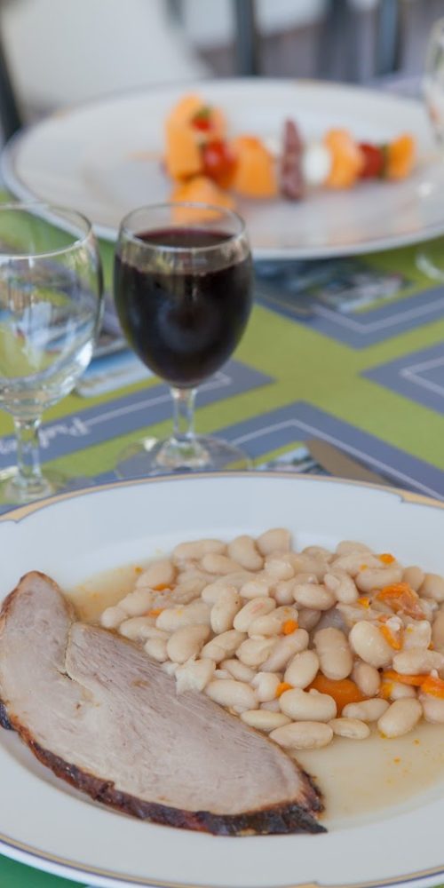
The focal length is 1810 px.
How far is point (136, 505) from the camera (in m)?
0.756
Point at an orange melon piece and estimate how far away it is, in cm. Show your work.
Position in the image: (202, 194)
Opposite edges: (174, 188), (233, 201)
Size in the image = sqrt((233 - 174)^2 + (201 - 188)^2) = 60 px
Actual size ≈ 3.5 cm
Depth = focal length * actual size / size in the image = 1810 * 3.5 / 60 = 105.6 cm
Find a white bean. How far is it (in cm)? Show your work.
Position in the image: (303, 735)
Opposite edges: (270, 736), (332, 734)
Size in the image = sqrt((332 - 270)^2 + (736 - 734)^2) = 62 px
Actual size ≈ 2.3 cm
Depth = focal length * actual size / size in the image = 1810 * 2.3 / 62 = 67.1 cm
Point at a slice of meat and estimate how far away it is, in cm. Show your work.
Position in the image: (291, 162)
Opposite edges: (290, 120), (292, 200)
Size in the image = sqrt((292 - 290)^2 + (200 - 120)^2) = 80 px
Actual size ≈ 4.6 cm
Depth = focal length * actual size / size in the image = 1810 * 4.6 / 80 = 104.1 cm
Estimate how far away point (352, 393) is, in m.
0.879
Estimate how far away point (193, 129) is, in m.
1.075
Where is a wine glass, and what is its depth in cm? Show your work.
Position in the image: (181, 318)
Opposite edges: (181, 467), (184, 203)
Size in the image = sqrt((184 - 181)^2 + (467 - 203)^2) = 264 px
Actual size ≈ 11.9 cm
Depth = focal length * actual size / size in the image = 1810 * 11.9 / 264 = 81.6 cm
